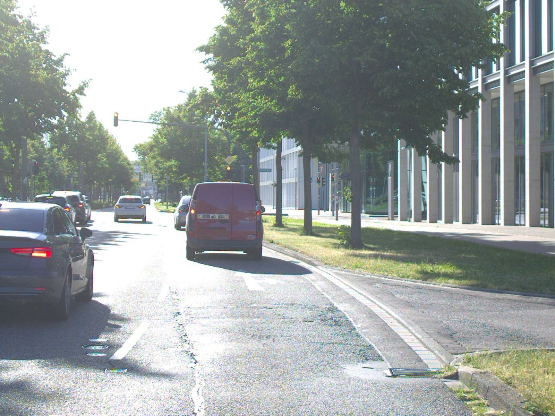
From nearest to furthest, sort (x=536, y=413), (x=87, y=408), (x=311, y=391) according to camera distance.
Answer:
(x=536, y=413)
(x=87, y=408)
(x=311, y=391)

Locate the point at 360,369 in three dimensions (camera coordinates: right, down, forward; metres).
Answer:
(0.76, 1.46, 10.85)

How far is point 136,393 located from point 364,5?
834 inches

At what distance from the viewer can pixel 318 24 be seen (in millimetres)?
29517

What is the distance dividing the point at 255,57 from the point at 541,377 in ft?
81.1

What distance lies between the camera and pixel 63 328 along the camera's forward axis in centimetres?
1351

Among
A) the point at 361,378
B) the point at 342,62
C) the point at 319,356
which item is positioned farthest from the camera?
the point at 342,62

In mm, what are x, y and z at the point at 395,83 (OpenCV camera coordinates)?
(2925, -3065, 29357)

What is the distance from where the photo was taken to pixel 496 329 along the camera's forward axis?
1394 centimetres

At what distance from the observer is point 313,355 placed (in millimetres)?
11638

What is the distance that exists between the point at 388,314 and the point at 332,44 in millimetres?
16424

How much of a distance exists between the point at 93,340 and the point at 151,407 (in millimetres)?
3837

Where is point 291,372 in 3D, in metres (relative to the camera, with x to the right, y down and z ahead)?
(0.13, 1.44, 10.46)

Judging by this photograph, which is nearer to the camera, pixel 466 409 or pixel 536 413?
pixel 536 413

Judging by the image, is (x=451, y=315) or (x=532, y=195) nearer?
(x=451, y=315)

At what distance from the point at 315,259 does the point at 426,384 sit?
55.1ft

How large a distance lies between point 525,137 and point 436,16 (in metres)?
27.0

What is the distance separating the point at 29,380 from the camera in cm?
972

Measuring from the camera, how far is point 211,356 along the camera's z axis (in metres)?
11.4

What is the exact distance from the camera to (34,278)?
12.6m

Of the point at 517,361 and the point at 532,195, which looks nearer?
the point at 517,361

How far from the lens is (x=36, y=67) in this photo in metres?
50.0

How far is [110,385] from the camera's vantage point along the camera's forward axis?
9.62 metres
